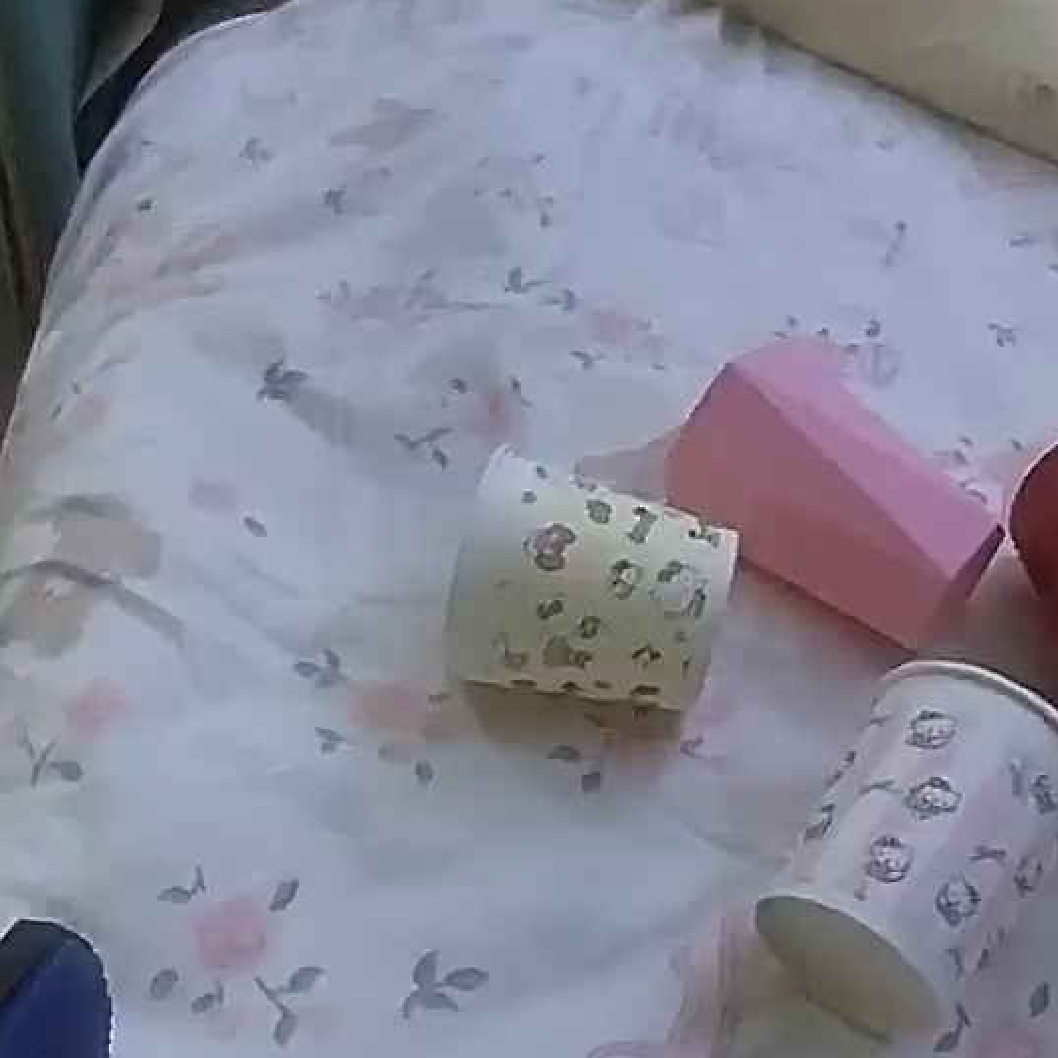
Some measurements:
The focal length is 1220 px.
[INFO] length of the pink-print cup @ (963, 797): 9.0 centimetres.
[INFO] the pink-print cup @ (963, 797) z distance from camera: 26.8 centimetres.
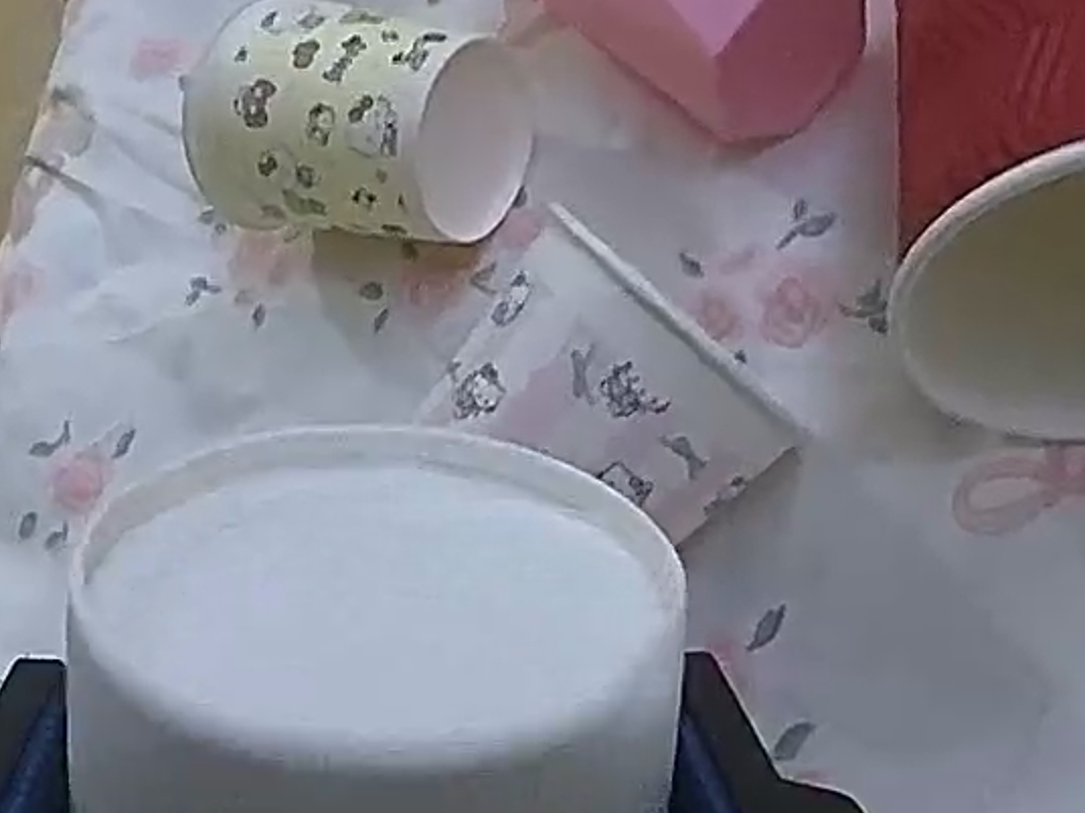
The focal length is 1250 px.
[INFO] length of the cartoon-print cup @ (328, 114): 9.1 centimetres.
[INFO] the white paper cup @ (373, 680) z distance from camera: 8.8 centimetres.
